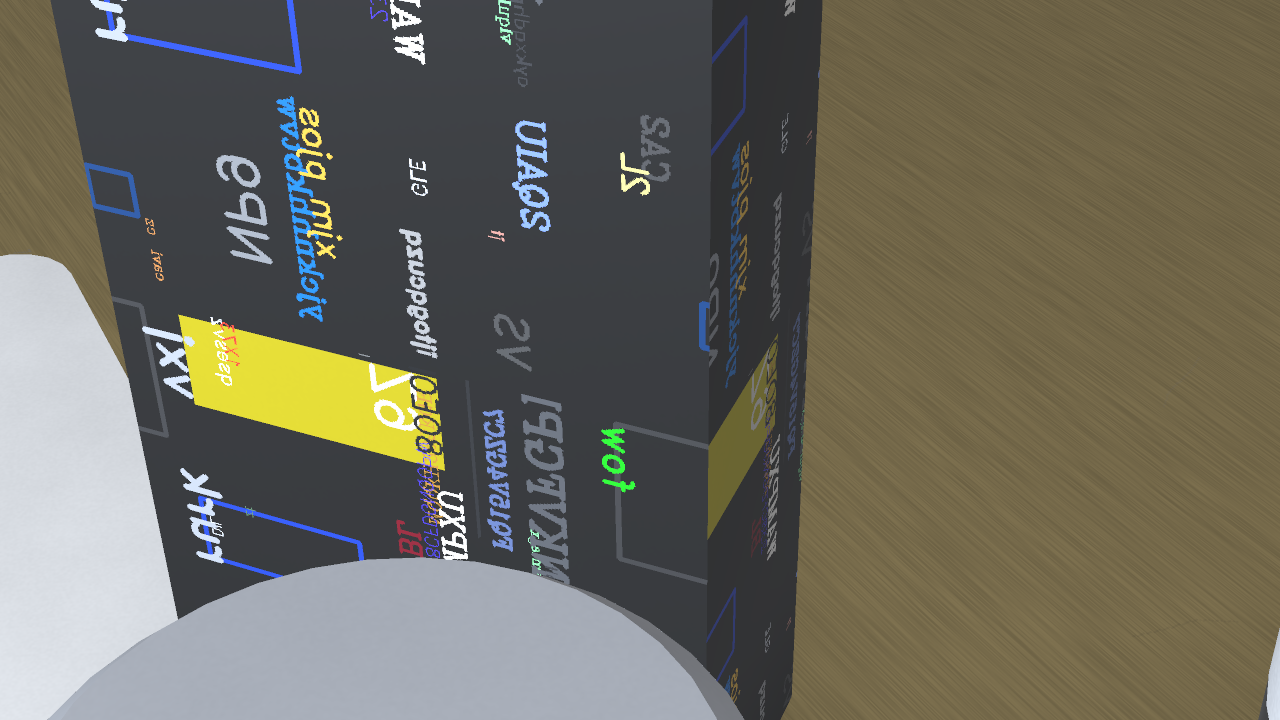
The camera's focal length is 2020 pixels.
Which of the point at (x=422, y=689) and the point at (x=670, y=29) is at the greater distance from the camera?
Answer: The point at (x=670, y=29)
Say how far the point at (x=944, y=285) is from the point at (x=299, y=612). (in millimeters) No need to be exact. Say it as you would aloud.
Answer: Two hundred sixty-four millimetres
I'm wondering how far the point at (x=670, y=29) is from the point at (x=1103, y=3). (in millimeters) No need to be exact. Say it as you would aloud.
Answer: Three hundred fifty-two millimetres
